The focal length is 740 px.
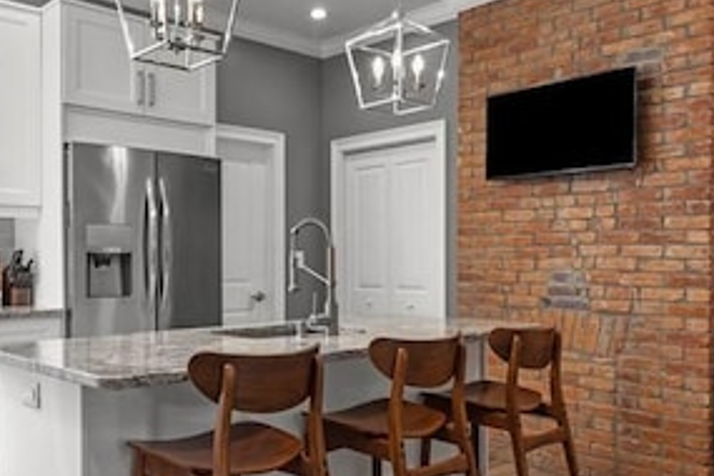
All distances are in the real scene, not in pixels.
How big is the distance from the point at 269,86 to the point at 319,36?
56 centimetres

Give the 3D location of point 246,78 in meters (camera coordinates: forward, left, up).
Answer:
(5.34, 0.81, 1.14)

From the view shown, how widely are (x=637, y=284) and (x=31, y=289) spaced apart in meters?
3.17

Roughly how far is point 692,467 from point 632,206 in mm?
1315

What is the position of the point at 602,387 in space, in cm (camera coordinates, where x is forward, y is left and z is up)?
(405, -129, -80)

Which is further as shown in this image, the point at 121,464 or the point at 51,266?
the point at 51,266

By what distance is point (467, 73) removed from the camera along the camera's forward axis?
4784 mm

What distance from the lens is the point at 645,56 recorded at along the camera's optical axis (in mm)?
3984

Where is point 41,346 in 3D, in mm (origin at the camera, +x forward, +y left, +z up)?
(2201, 981, -338)

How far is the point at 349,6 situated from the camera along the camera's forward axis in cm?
503

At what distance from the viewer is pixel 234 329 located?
279 cm

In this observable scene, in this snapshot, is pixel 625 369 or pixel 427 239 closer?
pixel 625 369

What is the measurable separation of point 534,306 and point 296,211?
2.04 metres

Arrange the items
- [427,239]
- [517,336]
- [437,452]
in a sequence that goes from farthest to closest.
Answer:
[427,239], [437,452], [517,336]

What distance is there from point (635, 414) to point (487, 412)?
1647 millimetres

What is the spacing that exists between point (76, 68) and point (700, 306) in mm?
3349

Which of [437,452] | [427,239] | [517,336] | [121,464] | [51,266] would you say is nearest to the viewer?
[121,464]

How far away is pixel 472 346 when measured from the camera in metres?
3.06

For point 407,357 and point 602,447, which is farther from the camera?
point 602,447

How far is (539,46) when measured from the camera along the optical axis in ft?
14.5

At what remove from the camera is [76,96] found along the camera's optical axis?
12.4ft

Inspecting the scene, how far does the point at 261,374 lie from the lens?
5.64 ft

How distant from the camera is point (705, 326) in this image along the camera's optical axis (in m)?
3.71
